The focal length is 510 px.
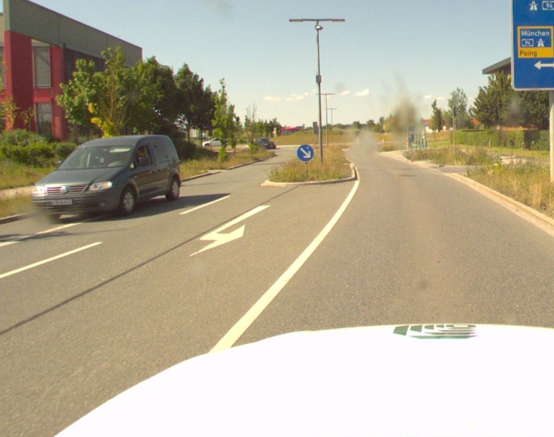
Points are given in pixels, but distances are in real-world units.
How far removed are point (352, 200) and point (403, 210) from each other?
2290mm

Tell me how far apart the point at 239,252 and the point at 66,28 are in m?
46.3

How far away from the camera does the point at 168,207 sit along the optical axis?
46.0ft

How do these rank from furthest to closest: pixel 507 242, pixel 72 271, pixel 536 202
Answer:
pixel 536 202
pixel 72 271
pixel 507 242

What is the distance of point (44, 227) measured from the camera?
1234 centimetres

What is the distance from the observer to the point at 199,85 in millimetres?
56919

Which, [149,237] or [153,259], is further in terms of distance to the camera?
[149,237]

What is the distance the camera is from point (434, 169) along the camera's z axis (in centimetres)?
2327

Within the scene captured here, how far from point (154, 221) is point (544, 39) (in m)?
10.5

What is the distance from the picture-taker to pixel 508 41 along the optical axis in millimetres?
12189

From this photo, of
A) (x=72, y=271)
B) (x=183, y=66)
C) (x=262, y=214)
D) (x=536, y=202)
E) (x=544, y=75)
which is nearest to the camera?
(x=72, y=271)

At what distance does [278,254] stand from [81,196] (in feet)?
22.5

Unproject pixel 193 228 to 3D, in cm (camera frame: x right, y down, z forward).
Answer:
(-133, 13, 1004)

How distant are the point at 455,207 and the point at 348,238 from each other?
3648 millimetres

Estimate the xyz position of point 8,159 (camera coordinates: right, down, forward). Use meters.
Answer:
(-14.46, -3.68, 34.48)

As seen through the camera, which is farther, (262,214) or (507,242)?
(262,214)

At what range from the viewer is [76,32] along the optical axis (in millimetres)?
49064

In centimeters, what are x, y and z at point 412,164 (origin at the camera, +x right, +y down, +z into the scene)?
(776, -288, 2823)

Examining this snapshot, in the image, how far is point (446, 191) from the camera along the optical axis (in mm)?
13466

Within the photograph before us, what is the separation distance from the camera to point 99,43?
53377mm

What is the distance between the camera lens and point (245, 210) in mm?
11763

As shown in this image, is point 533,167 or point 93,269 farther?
point 533,167

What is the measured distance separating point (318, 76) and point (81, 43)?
33.8m
